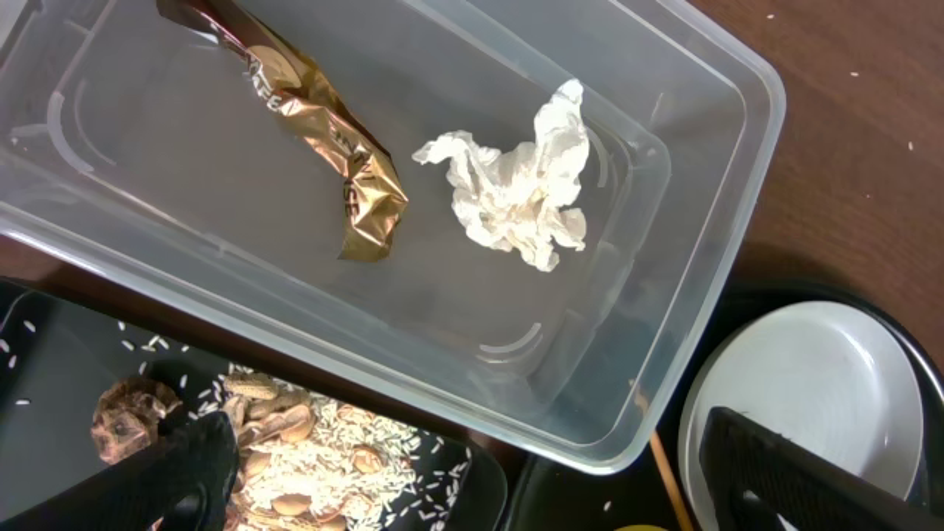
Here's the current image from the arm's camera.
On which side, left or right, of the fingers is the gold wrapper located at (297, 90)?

left

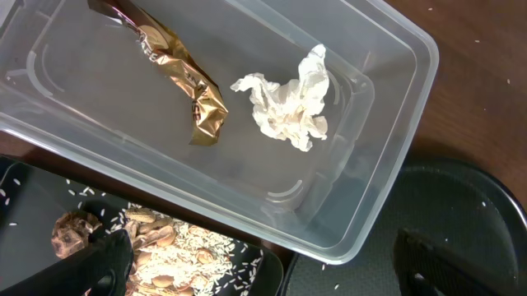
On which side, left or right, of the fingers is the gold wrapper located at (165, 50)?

left

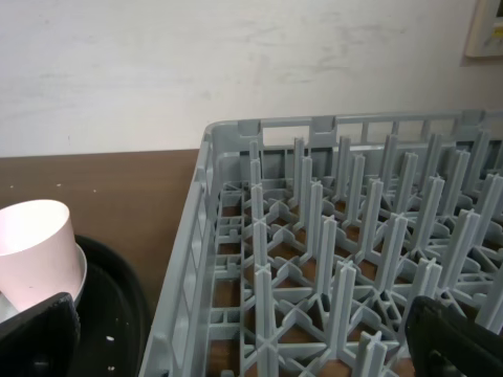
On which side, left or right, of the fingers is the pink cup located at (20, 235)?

left

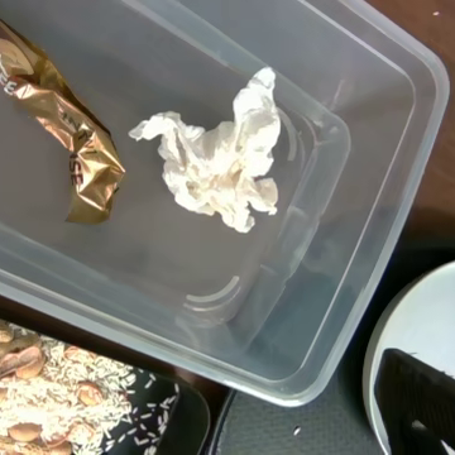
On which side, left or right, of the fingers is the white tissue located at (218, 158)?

right

